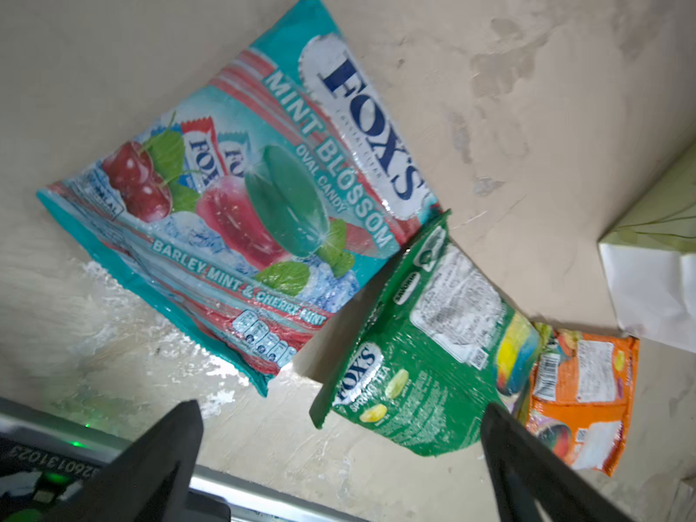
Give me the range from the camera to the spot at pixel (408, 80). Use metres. About 0.178 m from the camera.
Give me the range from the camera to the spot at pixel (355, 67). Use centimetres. Its depth is about 14.5 cm.
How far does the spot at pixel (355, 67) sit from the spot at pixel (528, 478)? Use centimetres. The distance is about 16.5 cm.
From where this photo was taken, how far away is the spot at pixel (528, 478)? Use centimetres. The spot at pixel (528, 478) sits about 8.1 cm away.
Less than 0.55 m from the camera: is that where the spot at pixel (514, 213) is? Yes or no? Yes
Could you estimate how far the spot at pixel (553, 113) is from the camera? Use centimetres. Depth: 22.5 cm.
